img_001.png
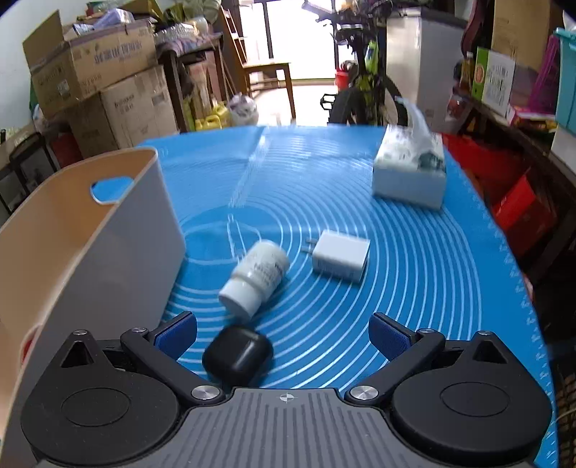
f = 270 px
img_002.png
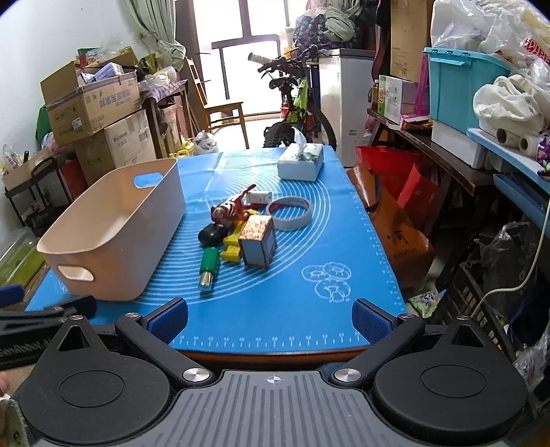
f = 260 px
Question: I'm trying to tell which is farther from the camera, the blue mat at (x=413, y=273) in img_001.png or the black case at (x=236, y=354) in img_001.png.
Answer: blue mat

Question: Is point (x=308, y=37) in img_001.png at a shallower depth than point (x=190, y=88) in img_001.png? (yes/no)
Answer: No.

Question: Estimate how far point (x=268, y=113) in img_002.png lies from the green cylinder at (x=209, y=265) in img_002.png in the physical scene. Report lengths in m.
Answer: 3.219

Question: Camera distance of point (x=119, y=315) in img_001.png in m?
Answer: 0.156

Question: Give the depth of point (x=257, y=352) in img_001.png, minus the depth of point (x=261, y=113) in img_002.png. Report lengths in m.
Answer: -2.893

